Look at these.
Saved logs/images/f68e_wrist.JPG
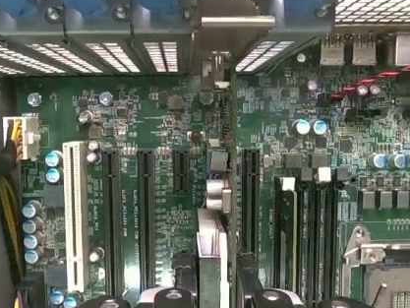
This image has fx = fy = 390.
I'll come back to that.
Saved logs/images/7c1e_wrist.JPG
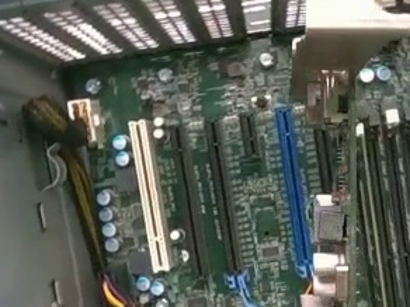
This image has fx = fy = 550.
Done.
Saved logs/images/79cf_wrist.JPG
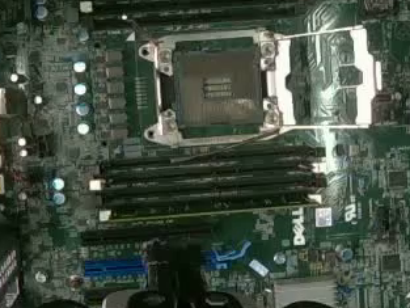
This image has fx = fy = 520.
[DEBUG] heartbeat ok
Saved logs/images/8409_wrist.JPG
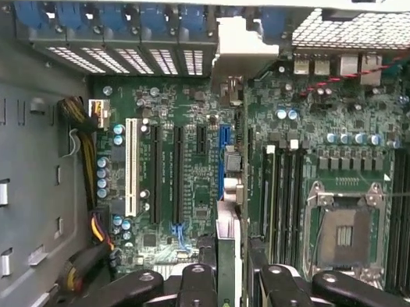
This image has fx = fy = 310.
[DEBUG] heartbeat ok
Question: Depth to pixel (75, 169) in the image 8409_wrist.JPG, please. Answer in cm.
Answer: 25.1 cm

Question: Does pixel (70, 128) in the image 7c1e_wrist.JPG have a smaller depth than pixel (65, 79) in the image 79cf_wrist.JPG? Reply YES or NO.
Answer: YES

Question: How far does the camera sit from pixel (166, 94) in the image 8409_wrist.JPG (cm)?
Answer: 27.5 cm

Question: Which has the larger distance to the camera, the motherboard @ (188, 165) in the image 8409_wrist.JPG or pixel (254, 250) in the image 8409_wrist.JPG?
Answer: The motherboard @ (188, 165) in the image 8409_wrist.JPG

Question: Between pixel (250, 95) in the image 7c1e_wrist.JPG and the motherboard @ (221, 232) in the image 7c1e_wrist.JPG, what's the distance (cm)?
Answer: 8.0 cm

